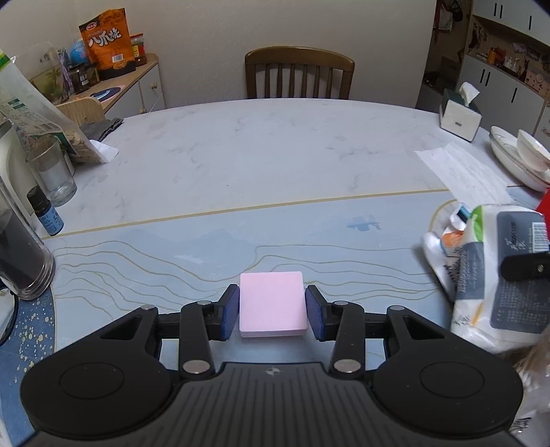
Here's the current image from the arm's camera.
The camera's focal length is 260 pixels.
<question>Less than 2 metres from the camera: is that where the spot at (345, 76) is?</question>
<answer>Yes.</answer>
<question>The spot at (355, 347) and the spot at (362, 58): how much farther off is the second one? A rough figure will do.</question>
<answer>0.89 metres.</answer>
<question>Please report the distance between the lens and the spot at (275, 67). A rough figure will do.</question>
<answer>0.95 metres.</answer>
